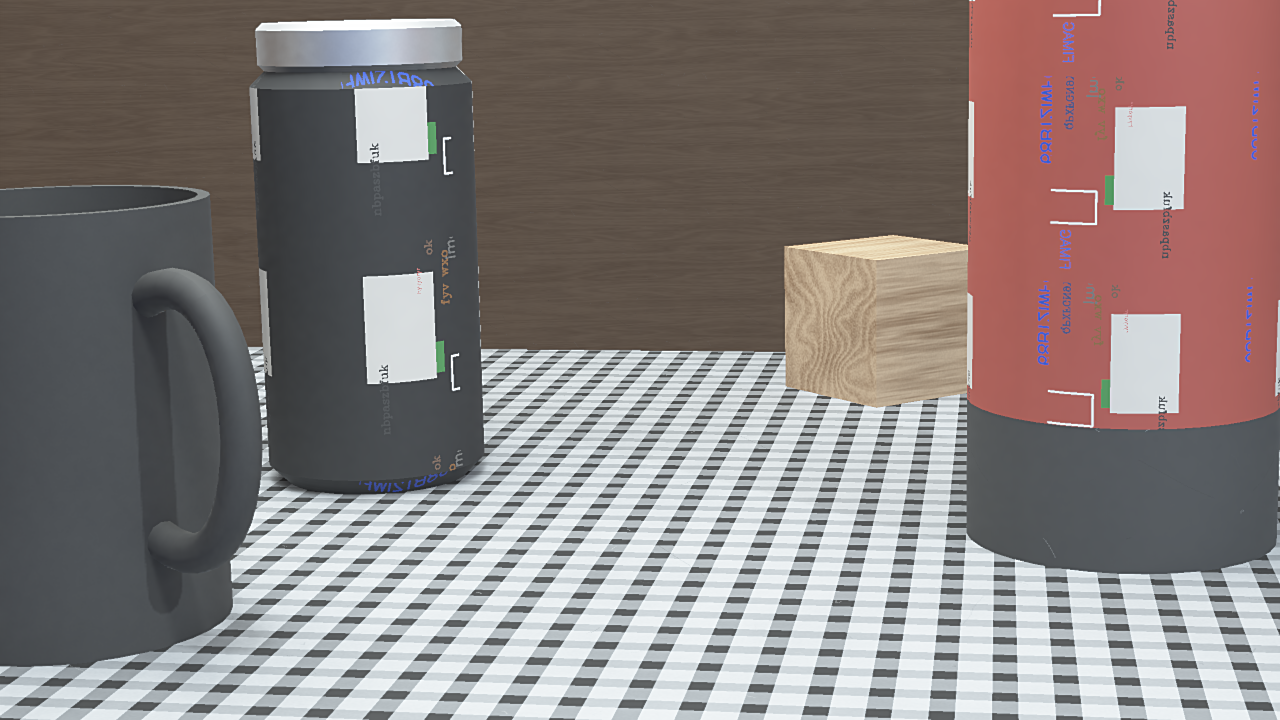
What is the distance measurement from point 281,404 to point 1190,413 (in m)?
0.287

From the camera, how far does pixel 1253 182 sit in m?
0.555

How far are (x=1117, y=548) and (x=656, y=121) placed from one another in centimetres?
311.1

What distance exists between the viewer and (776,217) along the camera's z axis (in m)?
3.665

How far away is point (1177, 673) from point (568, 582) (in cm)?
16.7

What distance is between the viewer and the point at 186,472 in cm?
52.0

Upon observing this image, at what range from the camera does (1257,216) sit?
0.558 m

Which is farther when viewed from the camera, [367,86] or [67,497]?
[367,86]

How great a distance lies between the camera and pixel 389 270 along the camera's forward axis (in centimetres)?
65.6

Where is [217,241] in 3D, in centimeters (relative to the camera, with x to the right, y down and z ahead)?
(-74.4, -20.9, 368.7)

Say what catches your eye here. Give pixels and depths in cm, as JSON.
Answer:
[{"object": "block", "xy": [877, 319], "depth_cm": 78.9}]

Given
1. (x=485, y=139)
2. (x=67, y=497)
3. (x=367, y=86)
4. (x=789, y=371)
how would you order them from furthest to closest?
1. (x=485, y=139)
2. (x=789, y=371)
3. (x=367, y=86)
4. (x=67, y=497)

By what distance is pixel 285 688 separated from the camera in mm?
487

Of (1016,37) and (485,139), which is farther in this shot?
(485,139)

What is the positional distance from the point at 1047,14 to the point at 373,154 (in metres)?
0.216

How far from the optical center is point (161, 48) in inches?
142.90

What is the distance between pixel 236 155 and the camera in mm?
3660

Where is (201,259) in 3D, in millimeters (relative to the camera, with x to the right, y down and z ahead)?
(-110, -25, 523)
